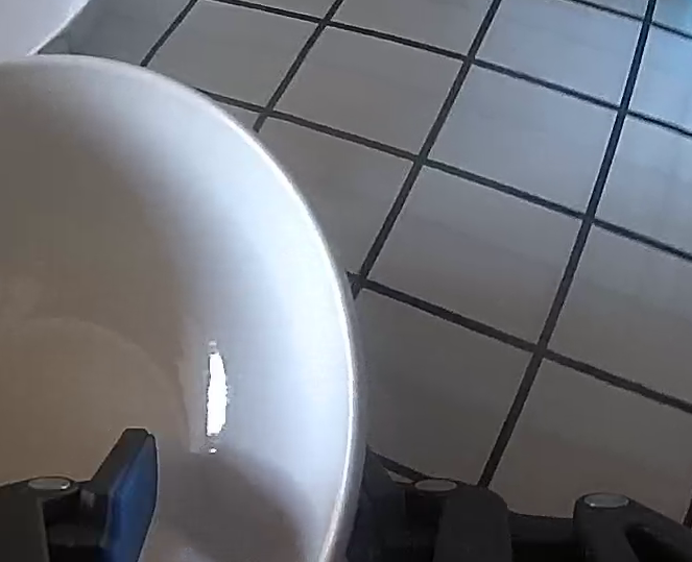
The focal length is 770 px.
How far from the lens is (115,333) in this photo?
16.2 centimetres

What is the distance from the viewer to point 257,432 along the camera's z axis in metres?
0.136

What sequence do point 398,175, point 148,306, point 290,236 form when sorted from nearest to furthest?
point 290,236
point 148,306
point 398,175

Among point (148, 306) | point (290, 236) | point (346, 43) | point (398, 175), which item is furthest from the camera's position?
point (346, 43)

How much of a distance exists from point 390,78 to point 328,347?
13.0cm

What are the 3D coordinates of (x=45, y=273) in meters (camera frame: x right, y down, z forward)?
(-0.066, -0.001, 0.163)

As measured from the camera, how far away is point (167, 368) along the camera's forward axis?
0.512 feet

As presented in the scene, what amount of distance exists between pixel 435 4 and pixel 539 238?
0.089 m

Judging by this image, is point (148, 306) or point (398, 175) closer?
point (148, 306)

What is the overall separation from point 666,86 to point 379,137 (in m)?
0.089

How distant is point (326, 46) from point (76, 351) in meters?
0.125

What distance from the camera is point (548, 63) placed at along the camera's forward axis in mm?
222

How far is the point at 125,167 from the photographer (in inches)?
5.74

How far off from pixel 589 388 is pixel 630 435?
15mm

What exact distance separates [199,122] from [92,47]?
139 millimetres

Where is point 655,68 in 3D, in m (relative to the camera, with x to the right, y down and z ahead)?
(0.095, -0.063, 0.217)

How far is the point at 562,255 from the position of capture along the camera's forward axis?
19.3 cm

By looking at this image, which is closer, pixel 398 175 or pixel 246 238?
pixel 246 238

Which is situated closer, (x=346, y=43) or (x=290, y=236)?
(x=290, y=236)

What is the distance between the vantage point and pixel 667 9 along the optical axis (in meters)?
0.228

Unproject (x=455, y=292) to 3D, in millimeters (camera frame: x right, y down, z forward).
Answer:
(27, 3, 192)

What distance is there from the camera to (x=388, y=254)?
19.9 centimetres

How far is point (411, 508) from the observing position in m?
0.093
